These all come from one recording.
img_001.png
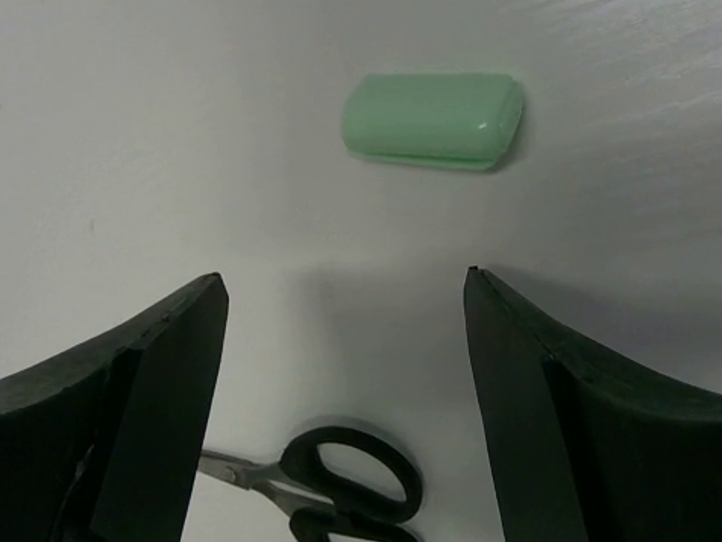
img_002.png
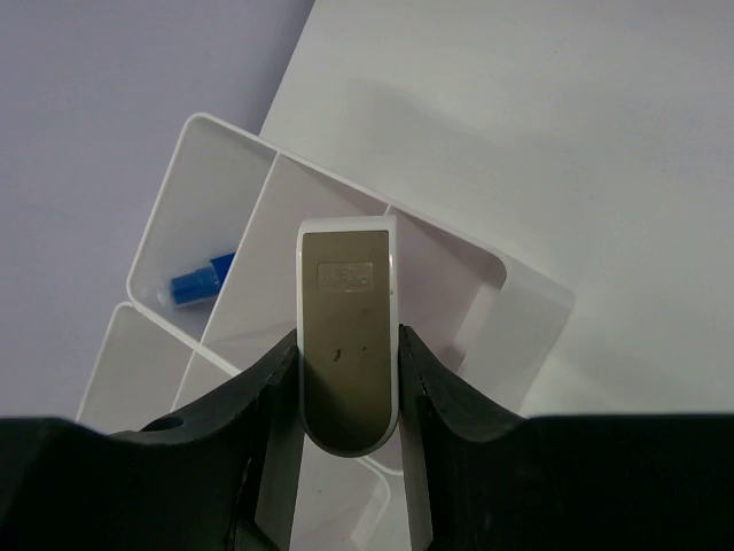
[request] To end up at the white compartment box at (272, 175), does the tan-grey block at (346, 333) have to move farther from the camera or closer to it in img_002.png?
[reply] Farther
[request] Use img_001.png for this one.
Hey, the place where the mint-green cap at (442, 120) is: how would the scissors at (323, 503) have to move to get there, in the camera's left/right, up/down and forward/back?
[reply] 3.2 centimetres to the right, 12.2 centimetres up, 6.7 centimetres back
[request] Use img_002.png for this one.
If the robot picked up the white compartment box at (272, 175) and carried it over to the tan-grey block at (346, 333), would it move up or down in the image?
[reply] Down
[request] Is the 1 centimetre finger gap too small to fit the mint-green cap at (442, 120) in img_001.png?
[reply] Yep
